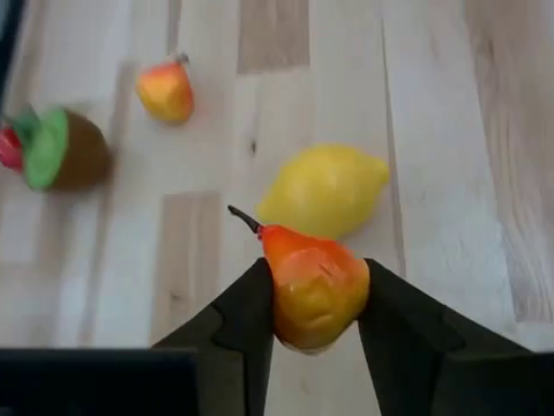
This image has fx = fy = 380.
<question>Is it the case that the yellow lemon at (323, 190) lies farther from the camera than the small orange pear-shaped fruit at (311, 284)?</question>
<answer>Yes.</answer>
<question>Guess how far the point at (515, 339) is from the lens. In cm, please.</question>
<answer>15.7</answer>
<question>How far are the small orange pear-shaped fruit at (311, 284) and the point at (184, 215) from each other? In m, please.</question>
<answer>0.142</answer>
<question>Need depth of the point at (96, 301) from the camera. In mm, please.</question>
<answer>214</answer>
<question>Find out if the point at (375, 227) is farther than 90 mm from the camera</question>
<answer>Yes.</answer>
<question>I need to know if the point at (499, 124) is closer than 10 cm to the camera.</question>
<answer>No.</answer>
